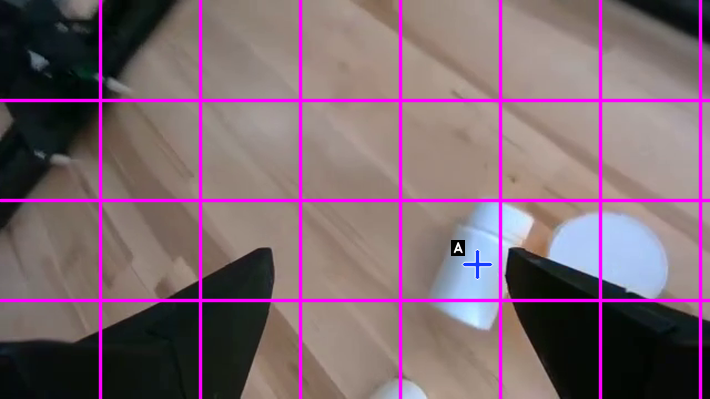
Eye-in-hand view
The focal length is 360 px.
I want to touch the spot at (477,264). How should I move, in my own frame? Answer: 5.4 cm right; 4.8 cm down; 7.9 cm forward
